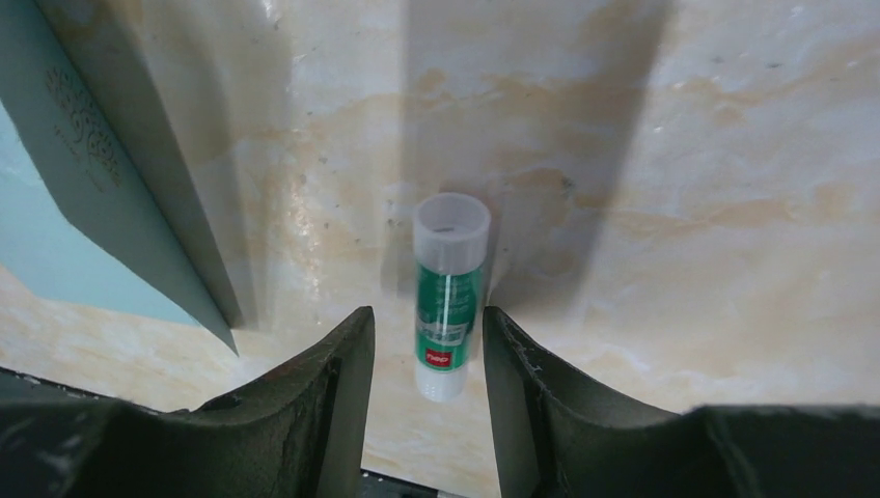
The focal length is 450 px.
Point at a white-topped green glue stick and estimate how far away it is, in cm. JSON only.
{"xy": [450, 218], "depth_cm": 11.7}
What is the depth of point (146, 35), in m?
0.11
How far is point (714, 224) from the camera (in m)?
0.11
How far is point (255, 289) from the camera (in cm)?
17.7
